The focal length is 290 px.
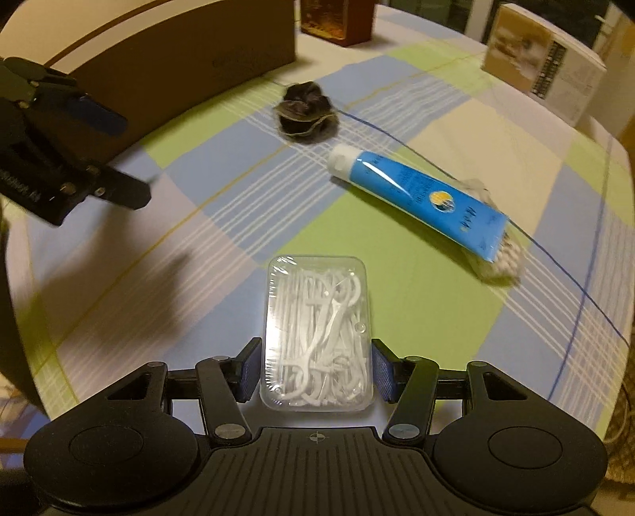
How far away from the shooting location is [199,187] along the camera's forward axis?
218 millimetres

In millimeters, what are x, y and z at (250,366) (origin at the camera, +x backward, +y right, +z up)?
(-106, -24, -34)

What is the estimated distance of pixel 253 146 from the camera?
23.8 cm

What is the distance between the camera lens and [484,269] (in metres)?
0.176

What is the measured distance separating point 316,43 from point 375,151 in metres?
0.259

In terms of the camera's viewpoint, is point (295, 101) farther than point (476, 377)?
Yes

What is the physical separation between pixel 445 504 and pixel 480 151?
11.67 inches

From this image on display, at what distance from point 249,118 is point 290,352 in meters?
0.235

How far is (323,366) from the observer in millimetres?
120

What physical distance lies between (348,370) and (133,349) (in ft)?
0.465

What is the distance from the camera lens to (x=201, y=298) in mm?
180

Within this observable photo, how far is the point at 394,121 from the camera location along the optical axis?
25.4 cm

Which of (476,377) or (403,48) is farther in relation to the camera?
(403,48)

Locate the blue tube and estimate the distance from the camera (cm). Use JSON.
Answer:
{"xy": [420, 190], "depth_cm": 18.4}

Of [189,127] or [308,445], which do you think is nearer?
[308,445]

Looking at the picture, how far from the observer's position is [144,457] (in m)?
0.042

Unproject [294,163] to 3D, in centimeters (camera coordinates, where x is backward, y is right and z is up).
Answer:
(-22.8, -1.6, 9.0)

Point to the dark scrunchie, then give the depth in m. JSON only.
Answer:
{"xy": [305, 113], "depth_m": 0.218}

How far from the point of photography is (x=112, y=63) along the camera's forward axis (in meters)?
0.164

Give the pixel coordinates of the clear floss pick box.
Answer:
(317, 329)
